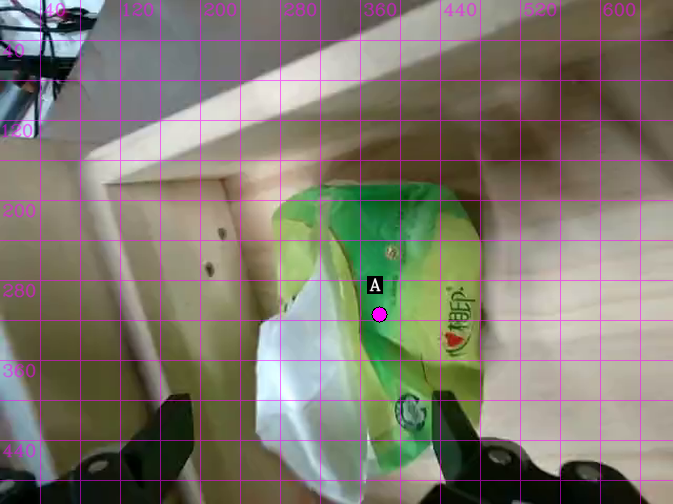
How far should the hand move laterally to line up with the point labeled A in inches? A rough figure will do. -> 1 in to the right
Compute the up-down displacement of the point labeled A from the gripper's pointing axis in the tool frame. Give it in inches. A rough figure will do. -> 1 in up
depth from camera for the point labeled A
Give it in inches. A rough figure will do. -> 7 in
